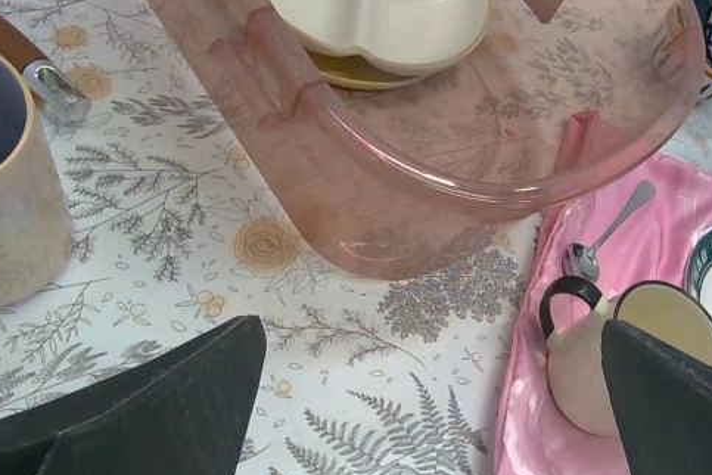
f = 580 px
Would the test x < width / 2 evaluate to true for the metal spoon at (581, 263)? no
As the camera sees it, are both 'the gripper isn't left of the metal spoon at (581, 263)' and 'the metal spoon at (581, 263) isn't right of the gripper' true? no
